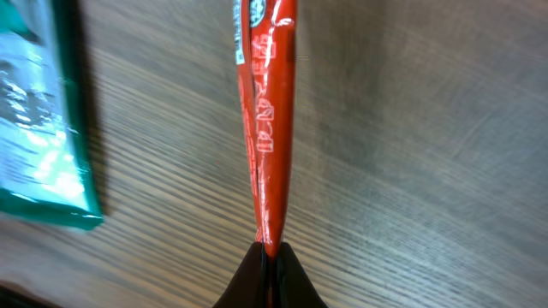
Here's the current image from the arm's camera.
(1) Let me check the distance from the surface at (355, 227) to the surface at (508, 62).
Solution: 101 mm.
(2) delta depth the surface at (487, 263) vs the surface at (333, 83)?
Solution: 24 mm.
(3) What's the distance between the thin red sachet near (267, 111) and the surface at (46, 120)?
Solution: 146 mm.
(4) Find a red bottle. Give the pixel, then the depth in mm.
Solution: Not visible.
